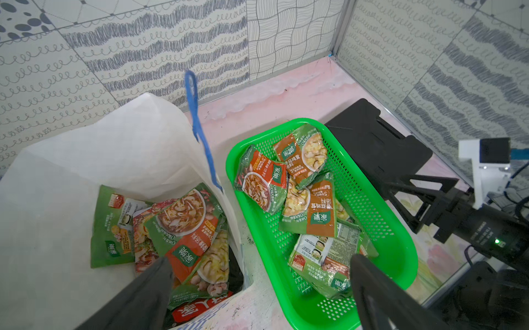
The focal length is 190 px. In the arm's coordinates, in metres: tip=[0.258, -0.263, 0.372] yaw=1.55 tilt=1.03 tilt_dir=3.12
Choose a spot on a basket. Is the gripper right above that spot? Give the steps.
Basket: pixel (311, 312)
Spot straight below the gripper: (262, 279)
Error right in the image ≈ 0.087 m
Error up in the image ≈ -0.048 m
Image right, in the arm's axes = (cos(yaw), sin(yaw)) = (cos(1.55), sin(1.55)) = (0.021, 1.000)
Image up, in the arm's axes = (-sin(yaw), cos(yaw)) = (-1.000, 0.021)
Move = error right × image right + error up × image up = 0.087 × (0.021, 1.000) + (-0.048) × (-1.000, 0.021) = (0.050, 0.086) m
Goal = tip + move = (0.258, -0.263) + (0.050, 0.086) = (0.308, -0.177) m
Length of the move = √(0.050² + 0.086²) = 0.099 m
Lined up (within 0.02 m)? 0.099 ≥ 0.02, so no
